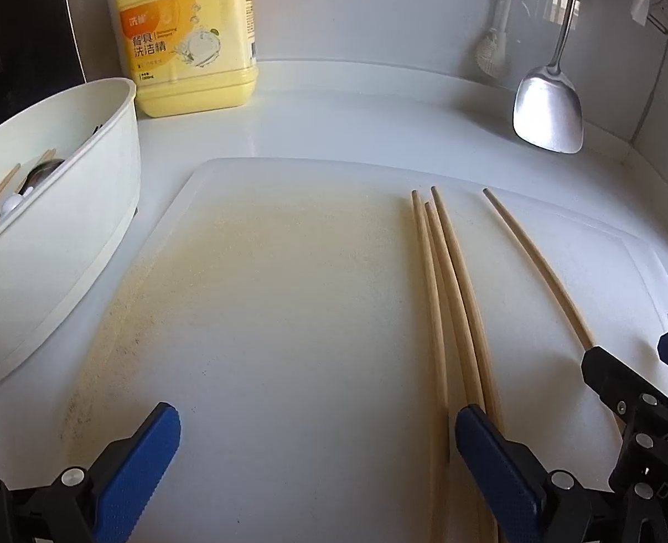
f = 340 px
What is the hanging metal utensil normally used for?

Stirring and turning food while cooking

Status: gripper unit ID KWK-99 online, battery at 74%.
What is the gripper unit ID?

The gripper unit ID is KWK-99.

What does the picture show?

Four thin wooden sticks lie on a stained white board on a counter, with a tub, a bottle and a hanging metal spatula around it and gripper fingers in front.

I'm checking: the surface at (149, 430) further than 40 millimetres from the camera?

Yes

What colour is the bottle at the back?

Yellow

